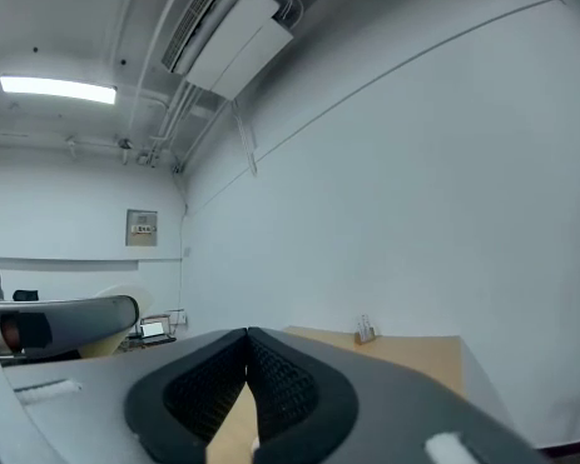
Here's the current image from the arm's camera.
range the surface at (170, 138) to the surface at (248, 138): 1.21 m.
nearest to cam (the surface at (248, 138)|the surface at (170, 138)): The surface at (248, 138).
depth diff the surface at (130, 178) - the surface at (253, 163): 0.48 m.
depth to the surface at (301, 297): 1.16 m.
the surface at (113, 133) range from camera: 1.52 m.
sensor-to-surface at (93, 136) distance: 1.40 m.
